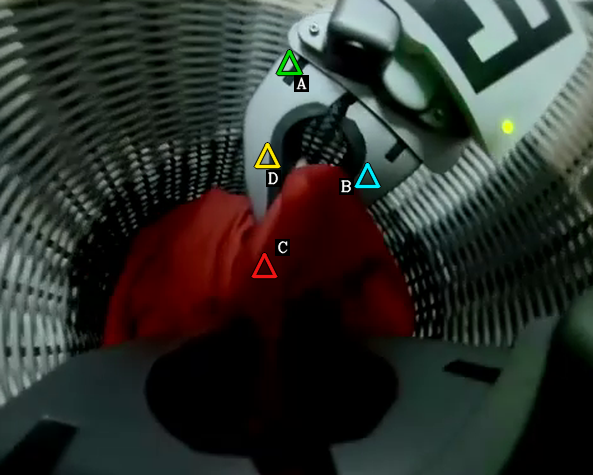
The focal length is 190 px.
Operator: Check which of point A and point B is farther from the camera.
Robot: Point B
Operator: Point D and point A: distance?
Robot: 0.050 meters
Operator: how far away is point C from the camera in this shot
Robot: 0.109 meters
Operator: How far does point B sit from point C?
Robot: 0.077 meters
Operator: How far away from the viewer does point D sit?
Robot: 0.101 meters
